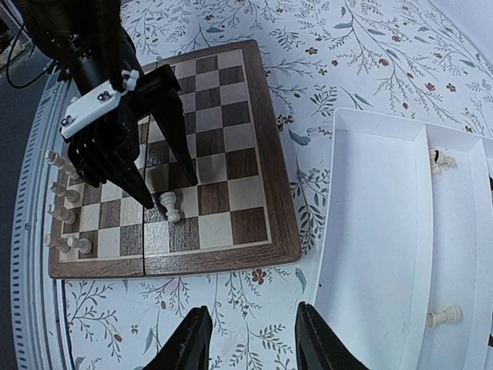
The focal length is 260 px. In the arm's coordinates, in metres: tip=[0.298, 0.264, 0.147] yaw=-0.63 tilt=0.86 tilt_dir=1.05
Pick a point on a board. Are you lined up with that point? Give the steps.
Board: pixel (225, 233)
Spot straight below the gripper: (271, 301)
Error right in the picture ≈ -0.037 m
Error up in the picture ≈ 0.061 m
Picture right, in the arm's axes = (cos(yaw), sin(yaw)) = (cos(-0.63), sin(-0.63)) = (0.808, -0.589)
Picture up, in the arm's axes = (-sin(yaw), cos(yaw)) = (0.589, 0.808)
Move = error right · picture right + error up · picture up = -0.037 · (0.808, -0.589) + 0.061 · (0.589, 0.808) = (0.006, 0.071) m
Target = tip + move = (0.298, 0.264) + (0.006, 0.071) = (0.304, 0.335) m
Distance to move = √(0.006² + 0.071²) = 0.071 m
Lined up (within 0.02 m)? 0.071 ≥ 0.02, so no
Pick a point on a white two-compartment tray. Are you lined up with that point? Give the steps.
White two-compartment tray: pixel (408, 242)
Spot straight below the gripper: (271, 301)
Error right in the picture ≈ 0.138 m
Error up in the picture ≈ 0.042 m
Picture right, in the arm's axes = (cos(yaw), sin(yaw)) = (cos(-0.63), sin(-0.63)) = (0.808, -0.589)
Picture up, in the arm's axes = (-sin(yaw), cos(yaw)) = (0.589, 0.808)
Move = error right · picture right + error up · picture up = 0.138 · (0.808, -0.589) + 0.042 · (0.589, 0.808) = (0.136, -0.047) m
Target = tip + move = (0.298, 0.264) + (0.136, -0.047) = (0.434, 0.217) m
Distance to move = √(0.136² + (-0.047)²) = 0.144 m
Lined up (within 0.02 m)? 0.144 ≥ 0.02, so no
